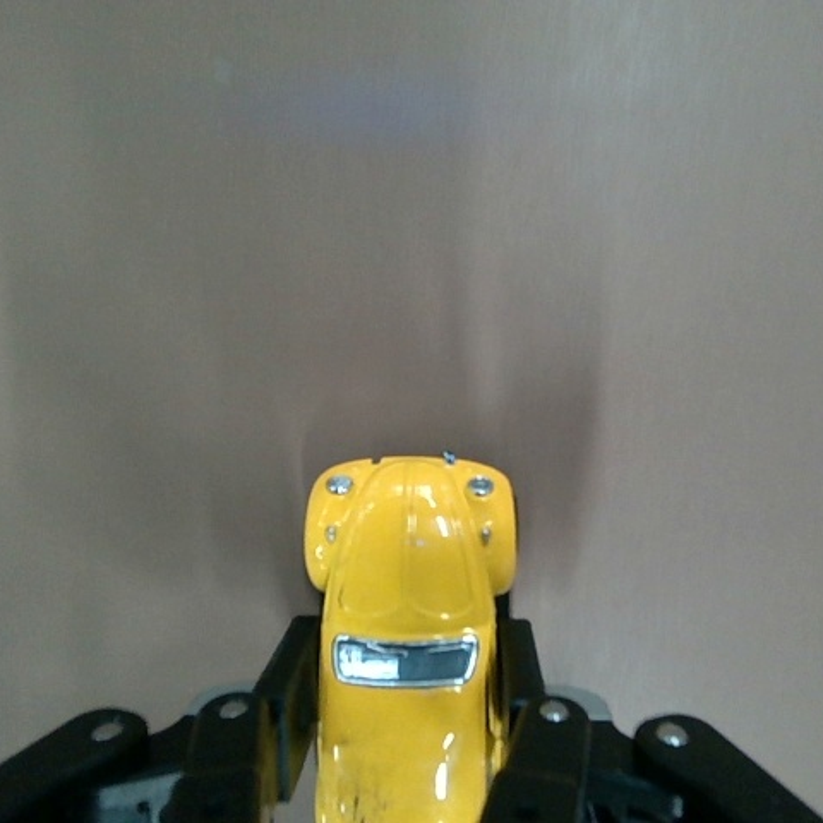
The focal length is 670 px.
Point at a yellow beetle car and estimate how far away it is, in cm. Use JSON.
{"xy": [410, 535], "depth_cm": 13.4}
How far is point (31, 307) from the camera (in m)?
0.15
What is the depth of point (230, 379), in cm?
15.4
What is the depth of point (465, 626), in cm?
13.2
